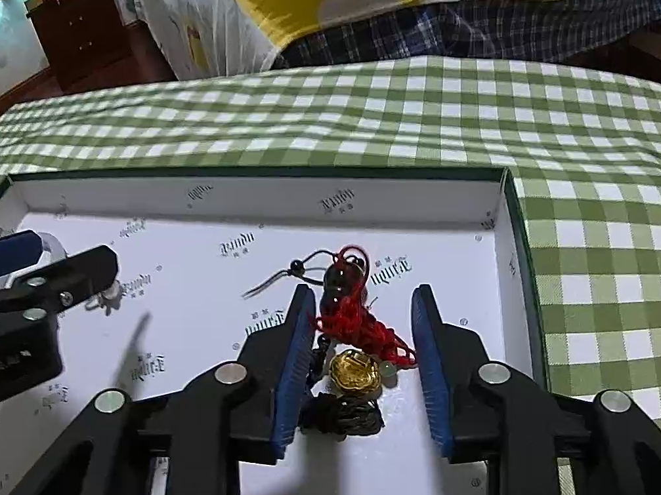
From the image, the width of the gold charm at (354,370) is estimated at 1.8 cm.
The nearer to the camera, of the nightstand and the gold charm at (354,370), is the gold charm.
The distance of the gold charm at (354,370) from the nightstand at (81,30) is about 215.2 cm.
